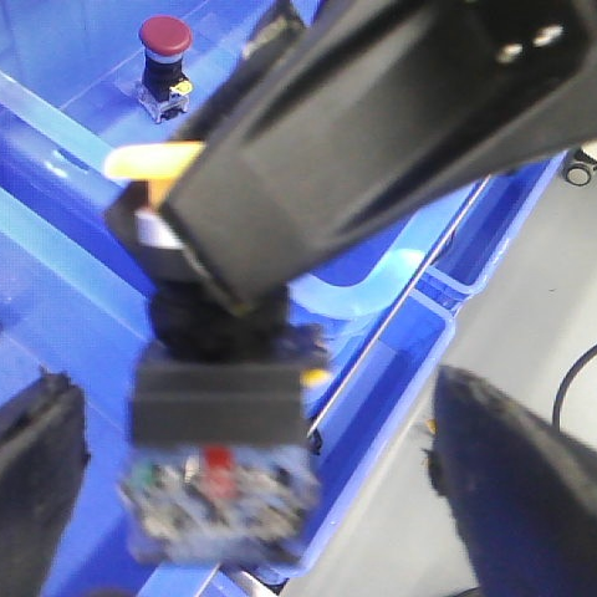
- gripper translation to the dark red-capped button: left: 0.06m / up: 0.08m / forward: 0.42m
